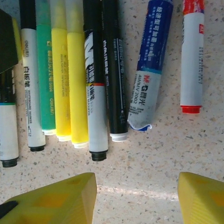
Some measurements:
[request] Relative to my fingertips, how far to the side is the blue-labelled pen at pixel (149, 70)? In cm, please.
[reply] 1.0 centimetres to the right
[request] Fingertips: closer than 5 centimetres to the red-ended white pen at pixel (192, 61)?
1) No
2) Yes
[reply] 1
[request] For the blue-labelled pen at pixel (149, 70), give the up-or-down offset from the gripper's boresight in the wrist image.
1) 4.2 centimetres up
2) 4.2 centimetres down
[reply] 1
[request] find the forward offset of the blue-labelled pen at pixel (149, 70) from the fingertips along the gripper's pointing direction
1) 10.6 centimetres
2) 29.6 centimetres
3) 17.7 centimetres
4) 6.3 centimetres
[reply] 4
